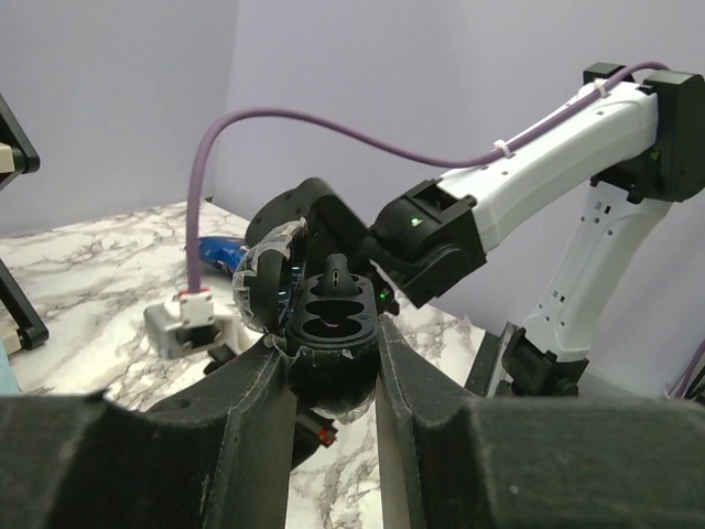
I need the actual distance from pixel (x=440, y=92) to pixel (x=214, y=500), not the on-screen one. (Unit: centimeters)
80.0 cm.
does the camera sit more than 50 cm from pixel (x=440, y=92)
Yes or no?
Yes.
What distance is pixel (x=505, y=378) from the camera at (centimeters)?
68.6 cm.
What's the distance to pixel (x=680, y=374) from the camera position (centimeters)?
72.6 cm.
Roughly how much farther back than pixel (x=214, y=500) is pixel (x=334, y=141) (centimeters)?
82.0 cm.
Pixel (x=529, y=284) is how far from the camera (centimeters)?
80.6 cm.
Quick one: depth of pixel (x=190, y=169) (centimeters)?
95.6 cm.
